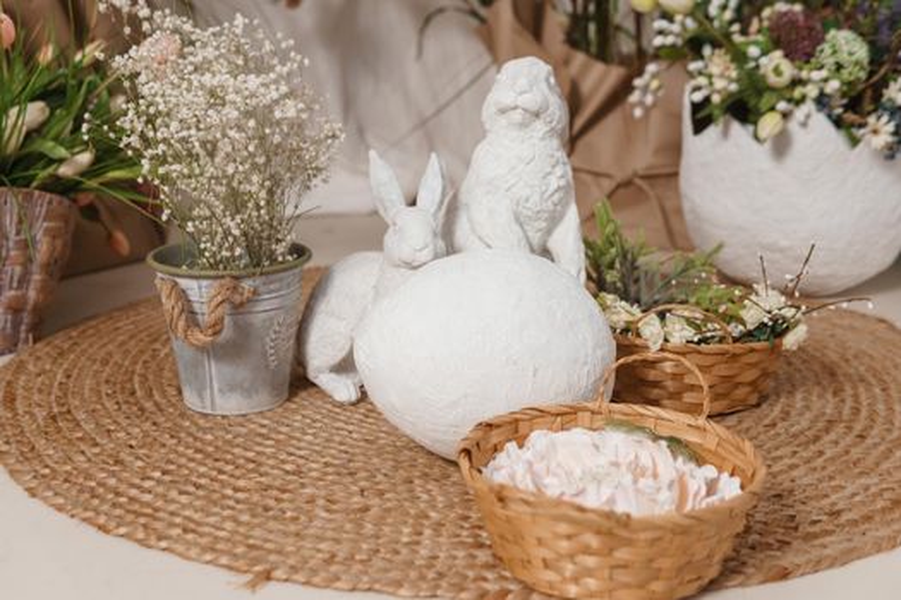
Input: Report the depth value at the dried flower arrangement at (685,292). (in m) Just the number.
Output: 1.97
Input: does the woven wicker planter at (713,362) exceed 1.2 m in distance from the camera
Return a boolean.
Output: true
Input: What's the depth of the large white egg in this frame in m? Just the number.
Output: 1.66
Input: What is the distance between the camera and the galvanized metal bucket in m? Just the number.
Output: 1.85
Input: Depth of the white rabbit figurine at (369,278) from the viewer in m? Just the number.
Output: 1.90
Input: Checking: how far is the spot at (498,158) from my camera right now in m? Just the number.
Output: 1.86
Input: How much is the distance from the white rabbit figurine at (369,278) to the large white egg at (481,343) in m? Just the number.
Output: 0.28
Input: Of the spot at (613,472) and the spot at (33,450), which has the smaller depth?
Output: spot at (613,472)
